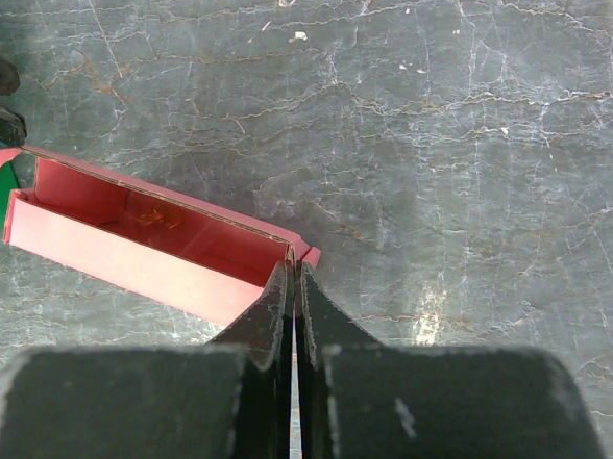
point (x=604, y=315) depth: 21 cm
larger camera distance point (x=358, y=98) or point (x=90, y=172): point (x=358, y=98)
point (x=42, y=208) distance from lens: 17 cm
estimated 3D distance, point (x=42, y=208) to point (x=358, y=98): 17 cm
